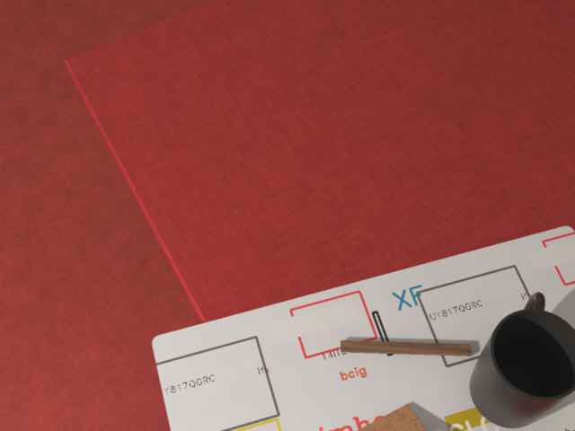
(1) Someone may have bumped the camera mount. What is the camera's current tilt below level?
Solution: Roughly 60°.
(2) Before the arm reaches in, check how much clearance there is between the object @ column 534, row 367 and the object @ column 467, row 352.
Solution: Roughly 11 millimetres.
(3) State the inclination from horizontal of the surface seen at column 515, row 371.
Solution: Roughly 0°.
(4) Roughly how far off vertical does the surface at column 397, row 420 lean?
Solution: Roughly 74°.
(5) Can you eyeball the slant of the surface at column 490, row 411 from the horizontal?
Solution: Roughly 87°.
